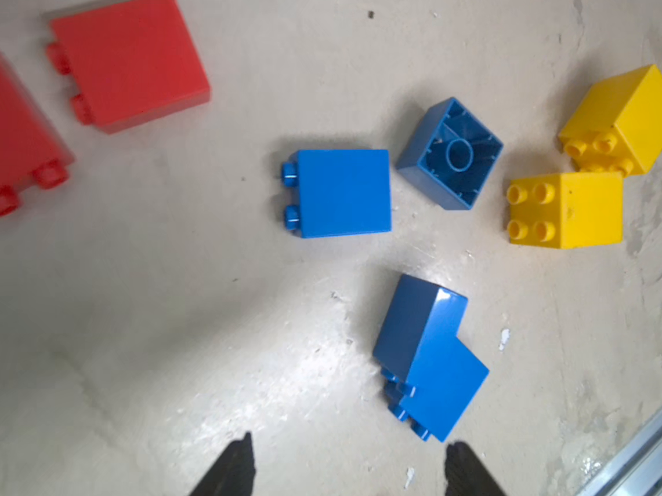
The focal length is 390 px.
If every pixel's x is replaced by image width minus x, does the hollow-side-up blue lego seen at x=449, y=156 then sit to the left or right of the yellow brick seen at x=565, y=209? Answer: right
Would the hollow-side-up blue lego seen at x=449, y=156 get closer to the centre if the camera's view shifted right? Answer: yes
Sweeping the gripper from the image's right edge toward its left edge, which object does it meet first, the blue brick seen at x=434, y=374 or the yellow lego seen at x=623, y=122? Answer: the yellow lego
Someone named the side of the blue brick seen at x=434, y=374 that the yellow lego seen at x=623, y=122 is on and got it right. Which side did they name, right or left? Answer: right
